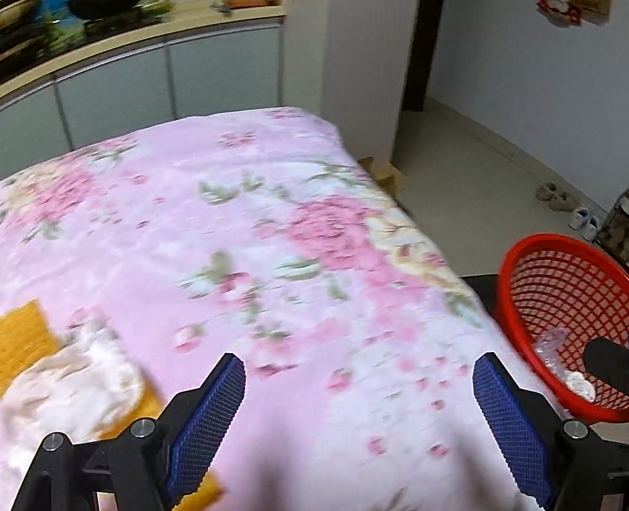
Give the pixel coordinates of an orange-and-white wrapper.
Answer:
(60, 380)

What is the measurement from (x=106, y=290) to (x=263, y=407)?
14.7 centimetres

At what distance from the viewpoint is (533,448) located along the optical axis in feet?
0.199

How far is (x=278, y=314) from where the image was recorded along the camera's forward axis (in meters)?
0.211

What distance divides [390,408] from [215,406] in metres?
0.107

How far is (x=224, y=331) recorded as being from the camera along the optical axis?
20.2 cm

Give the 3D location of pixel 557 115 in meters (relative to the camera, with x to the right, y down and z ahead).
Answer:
(1.300, -0.796, 1.437)

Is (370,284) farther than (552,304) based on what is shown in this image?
No

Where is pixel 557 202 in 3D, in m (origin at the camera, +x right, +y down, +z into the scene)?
(1.221, -0.287, 1.433)

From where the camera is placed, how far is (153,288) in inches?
8.80

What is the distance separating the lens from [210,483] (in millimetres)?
137

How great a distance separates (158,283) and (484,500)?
0.241m

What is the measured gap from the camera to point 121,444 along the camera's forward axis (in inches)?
2.57

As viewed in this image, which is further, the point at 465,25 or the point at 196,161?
the point at 465,25

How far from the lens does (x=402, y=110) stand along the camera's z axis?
2.206 m

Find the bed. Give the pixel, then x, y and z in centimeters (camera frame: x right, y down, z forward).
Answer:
(223, 256), at (-6.6, 0.1, 24.4)

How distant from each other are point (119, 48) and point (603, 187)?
86.07 inches

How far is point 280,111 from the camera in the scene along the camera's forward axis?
17.24 inches

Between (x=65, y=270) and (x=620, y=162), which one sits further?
(x=620, y=162)
